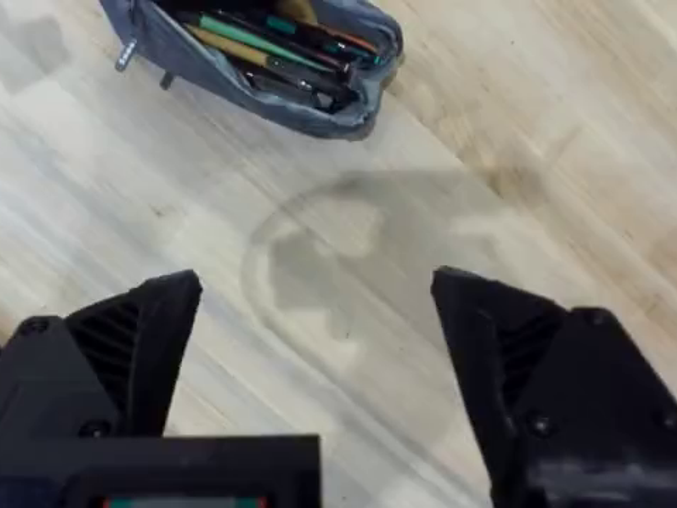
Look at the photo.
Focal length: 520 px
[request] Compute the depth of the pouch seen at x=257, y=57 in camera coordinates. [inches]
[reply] Approximately 15.7 in.
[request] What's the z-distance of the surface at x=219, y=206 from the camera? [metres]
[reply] Approximately 0.452 m.
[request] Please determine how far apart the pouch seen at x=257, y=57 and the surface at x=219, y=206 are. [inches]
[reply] Approximately 5.2 in.
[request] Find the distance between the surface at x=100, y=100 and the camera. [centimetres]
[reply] Approximately 43.4 cm.
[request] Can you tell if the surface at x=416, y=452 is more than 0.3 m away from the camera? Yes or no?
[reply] Yes.
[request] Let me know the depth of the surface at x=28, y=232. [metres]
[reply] Approximately 0.452 m.
